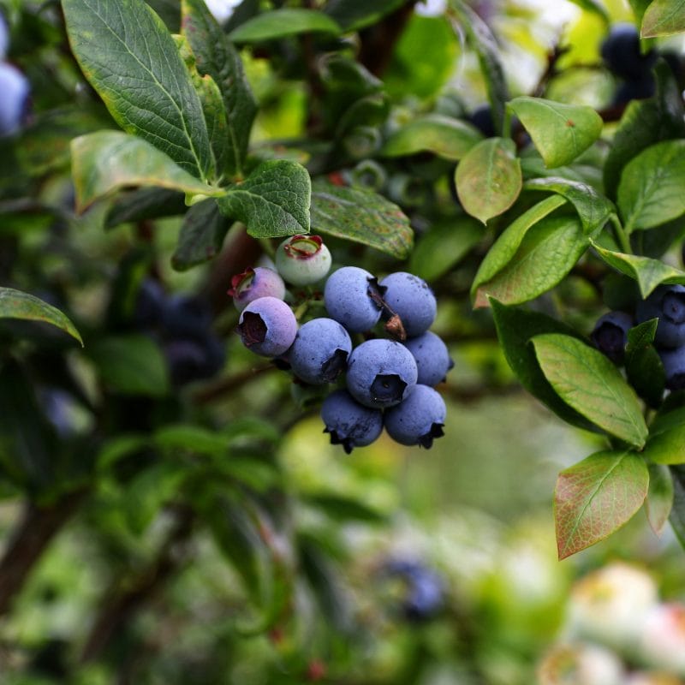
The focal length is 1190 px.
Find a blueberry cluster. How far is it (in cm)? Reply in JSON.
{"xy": [345, 348], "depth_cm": 27.1}
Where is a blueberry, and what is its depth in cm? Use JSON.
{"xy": [381, 372], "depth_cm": 26.9}
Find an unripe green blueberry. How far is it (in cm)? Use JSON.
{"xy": [302, 259], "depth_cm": 27.7}
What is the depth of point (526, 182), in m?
0.302
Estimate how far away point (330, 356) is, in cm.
27.0
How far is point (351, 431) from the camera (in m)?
0.281
